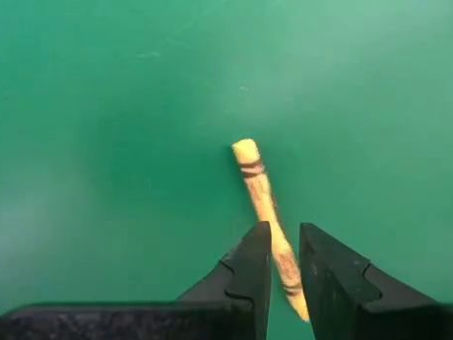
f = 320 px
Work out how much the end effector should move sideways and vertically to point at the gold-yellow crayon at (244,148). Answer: 1.5 centimetres left and 2.4 centimetres up
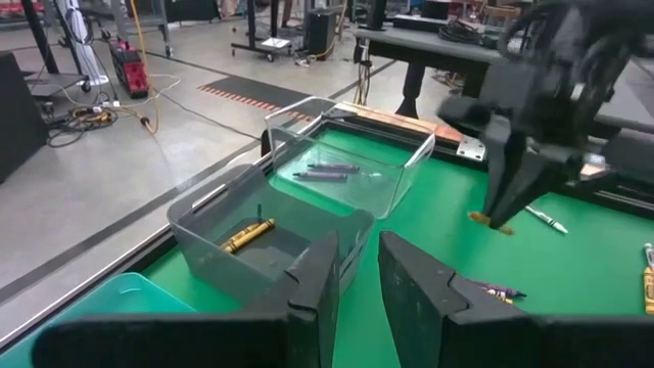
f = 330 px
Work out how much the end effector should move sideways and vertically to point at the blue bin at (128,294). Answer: 19.4 centimetres left and 13.9 centimetres down
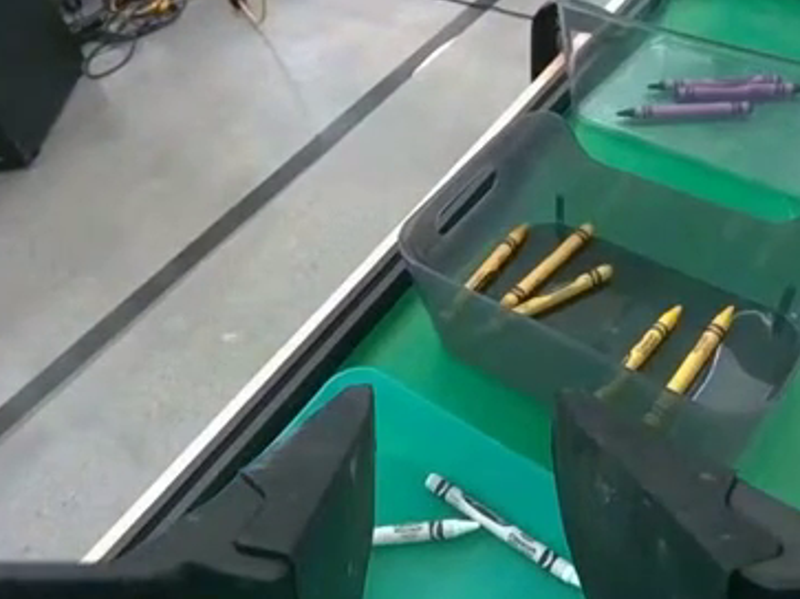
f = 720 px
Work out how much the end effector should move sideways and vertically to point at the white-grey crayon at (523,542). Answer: 4.6 centimetres right and 16.8 centimetres down
